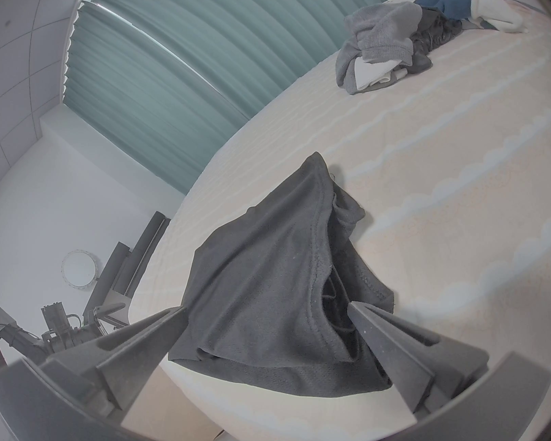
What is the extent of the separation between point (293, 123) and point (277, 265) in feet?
1.366

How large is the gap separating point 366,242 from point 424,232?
46 millimetres

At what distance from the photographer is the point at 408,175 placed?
0.139m

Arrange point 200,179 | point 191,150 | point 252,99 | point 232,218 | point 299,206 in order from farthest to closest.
point 191,150, point 252,99, point 200,179, point 232,218, point 299,206

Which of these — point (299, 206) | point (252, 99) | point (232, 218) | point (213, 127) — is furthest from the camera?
point (213, 127)

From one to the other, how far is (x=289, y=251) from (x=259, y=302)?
2.10 inches

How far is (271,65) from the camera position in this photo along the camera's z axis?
44.94 inches

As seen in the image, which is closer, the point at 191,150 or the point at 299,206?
the point at 299,206

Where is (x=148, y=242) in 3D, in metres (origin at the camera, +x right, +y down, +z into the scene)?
(-1.658, 0.296, 1.966)

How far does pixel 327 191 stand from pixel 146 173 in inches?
110.33

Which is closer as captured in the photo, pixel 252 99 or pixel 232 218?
pixel 232 218

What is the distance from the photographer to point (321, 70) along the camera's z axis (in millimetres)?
678

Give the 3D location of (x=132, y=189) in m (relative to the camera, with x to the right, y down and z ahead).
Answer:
(-1.921, -0.423, 1.927)

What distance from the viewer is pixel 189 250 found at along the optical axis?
45.1cm

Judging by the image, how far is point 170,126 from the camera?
5.414ft

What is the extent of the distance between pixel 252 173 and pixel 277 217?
25.4 cm

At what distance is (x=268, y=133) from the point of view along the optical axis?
0.552 metres

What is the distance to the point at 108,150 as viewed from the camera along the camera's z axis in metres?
1.720

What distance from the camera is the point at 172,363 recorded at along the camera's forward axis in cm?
21.0

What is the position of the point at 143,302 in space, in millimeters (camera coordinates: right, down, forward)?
(-497, 314, 527)

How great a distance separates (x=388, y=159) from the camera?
0.541ft

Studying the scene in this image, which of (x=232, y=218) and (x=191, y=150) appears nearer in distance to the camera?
(x=232, y=218)

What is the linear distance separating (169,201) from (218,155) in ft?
5.069
